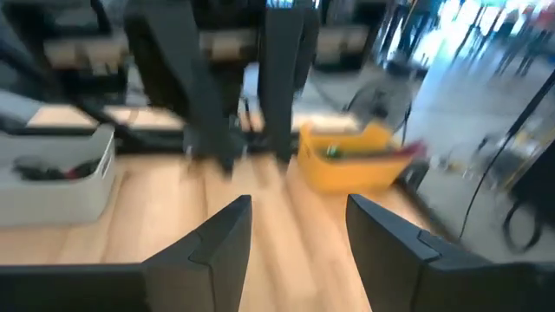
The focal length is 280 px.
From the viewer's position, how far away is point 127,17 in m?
0.123

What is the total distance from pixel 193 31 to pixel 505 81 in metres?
5.861

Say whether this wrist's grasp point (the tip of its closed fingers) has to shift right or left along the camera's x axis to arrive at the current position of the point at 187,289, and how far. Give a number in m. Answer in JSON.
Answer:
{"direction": "left", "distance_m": 0.024}

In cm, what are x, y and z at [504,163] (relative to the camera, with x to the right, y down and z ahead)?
(194.8, 5.0, 235.5)

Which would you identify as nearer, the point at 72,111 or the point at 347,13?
the point at 347,13

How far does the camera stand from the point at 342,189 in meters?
0.529

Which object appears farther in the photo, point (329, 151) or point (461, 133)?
point (461, 133)

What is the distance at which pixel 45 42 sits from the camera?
0.134 metres

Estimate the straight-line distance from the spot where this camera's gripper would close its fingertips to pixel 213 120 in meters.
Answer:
0.048

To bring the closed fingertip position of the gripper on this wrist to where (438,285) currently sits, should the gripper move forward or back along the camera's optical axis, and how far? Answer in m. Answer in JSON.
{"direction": "back", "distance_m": 0.053}

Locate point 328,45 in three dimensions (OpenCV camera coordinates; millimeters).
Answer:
(35, -72, 180)

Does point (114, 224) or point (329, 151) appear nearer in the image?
point (114, 224)

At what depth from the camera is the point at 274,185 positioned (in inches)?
20.46

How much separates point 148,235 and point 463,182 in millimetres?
2423

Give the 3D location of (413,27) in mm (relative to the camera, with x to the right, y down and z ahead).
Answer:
(1959, -1843, 3933)

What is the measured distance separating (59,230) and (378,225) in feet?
1.450

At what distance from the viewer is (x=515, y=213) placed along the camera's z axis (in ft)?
6.093

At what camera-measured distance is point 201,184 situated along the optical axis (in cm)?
49.1

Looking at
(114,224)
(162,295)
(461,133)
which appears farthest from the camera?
(461,133)

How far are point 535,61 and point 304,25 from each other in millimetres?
5673

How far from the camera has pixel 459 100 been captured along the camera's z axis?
11.943 feet

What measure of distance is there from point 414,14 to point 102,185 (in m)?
4.574

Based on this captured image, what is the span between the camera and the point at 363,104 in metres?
2.221

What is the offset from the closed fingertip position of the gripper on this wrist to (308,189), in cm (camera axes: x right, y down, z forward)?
(5.2, 4.1, 41.7)

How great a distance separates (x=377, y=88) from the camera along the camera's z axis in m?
2.168

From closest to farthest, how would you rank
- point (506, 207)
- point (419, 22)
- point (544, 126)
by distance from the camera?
1. point (506, 207)
2. point (544, 126)
3. point (419, 22)

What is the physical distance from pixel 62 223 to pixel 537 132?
11.161ft
